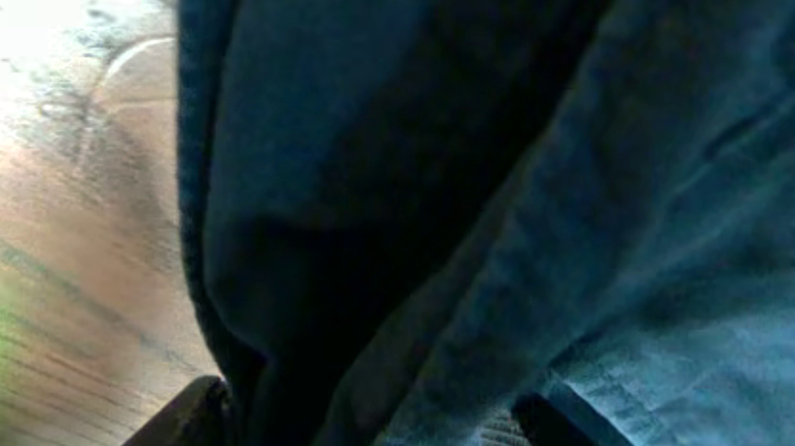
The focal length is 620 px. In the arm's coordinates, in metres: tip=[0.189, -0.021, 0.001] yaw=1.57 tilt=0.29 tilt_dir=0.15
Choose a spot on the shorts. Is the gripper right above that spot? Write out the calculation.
Shorts: pixel (605, 130)
Spot straight below the gripper: (351, 378)
Gap right in the image ≈ 0.032 m
Gap up in the image ≈ 0.043 m
Image right, in the arm's axes = (cos(yaw), sin(yaw)) = (cos(1.57), sin(1.57)) = (0.001, 1.000)
Image up, in the arm's axes = (-sin(yaw), cos(yaw)) = (-1.000, 0.001)
Move = gap right × image right + gap up × image up = 0.032 × (0.001, 1.000) + 0.043 × (-1.000, 0.001) = (-0.043, 0.032) m
Goal = tip + move = (0.189, -0.021) + (-0.043, 0.032) = (0.146, 0.011) m
Length of the move = √((-0.043)² + 0.032²) = 0.054 m
Lined up (within 0.02 m)? 0.054 ≥ 0.02, so no
